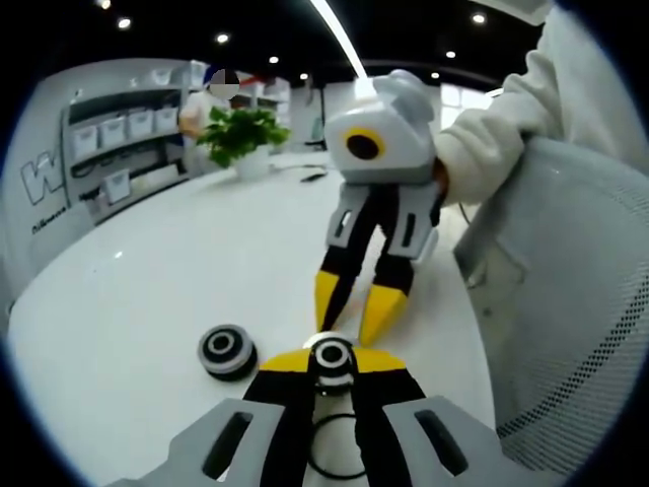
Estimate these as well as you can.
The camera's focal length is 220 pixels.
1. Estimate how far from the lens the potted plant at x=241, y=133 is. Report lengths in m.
Around 0.625 m
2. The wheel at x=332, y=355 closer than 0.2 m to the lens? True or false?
True
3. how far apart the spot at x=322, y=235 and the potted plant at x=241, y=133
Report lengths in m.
Around 0.577 m
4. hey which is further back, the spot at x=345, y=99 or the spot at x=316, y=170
The spot at x=345, y=99
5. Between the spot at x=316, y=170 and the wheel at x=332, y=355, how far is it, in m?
Around 0.782 m
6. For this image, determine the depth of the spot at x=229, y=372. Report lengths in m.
Around 0.111 m
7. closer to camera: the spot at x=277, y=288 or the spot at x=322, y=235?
The spot at x=277, y=288
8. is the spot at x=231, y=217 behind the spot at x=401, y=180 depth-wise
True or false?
True
